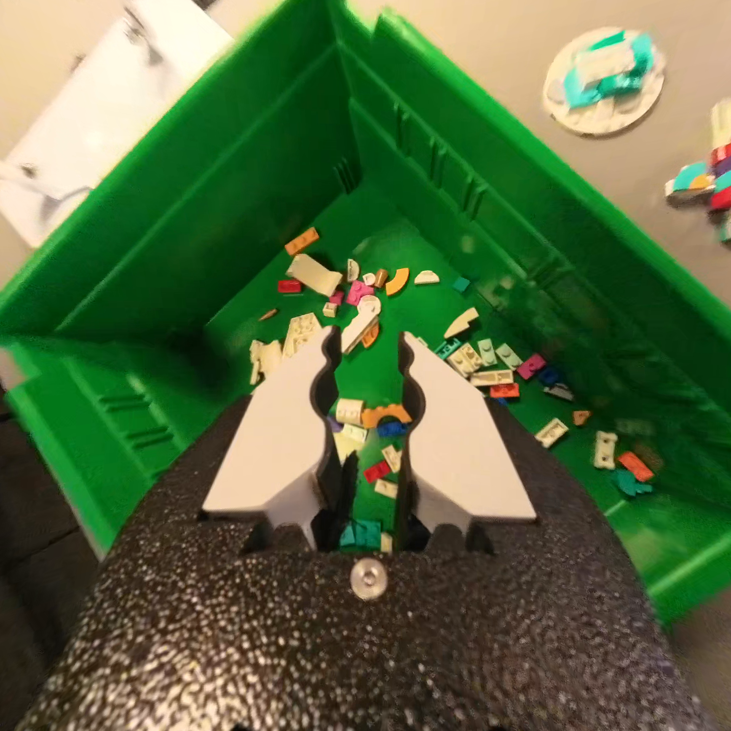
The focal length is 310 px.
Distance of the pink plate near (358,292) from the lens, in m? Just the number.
0.204
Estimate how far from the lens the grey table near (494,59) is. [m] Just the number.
0.202
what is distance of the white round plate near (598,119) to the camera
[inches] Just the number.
7.3
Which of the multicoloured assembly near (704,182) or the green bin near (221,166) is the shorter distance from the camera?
green bin
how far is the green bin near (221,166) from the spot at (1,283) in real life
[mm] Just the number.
270
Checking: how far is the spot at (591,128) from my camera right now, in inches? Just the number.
7.4
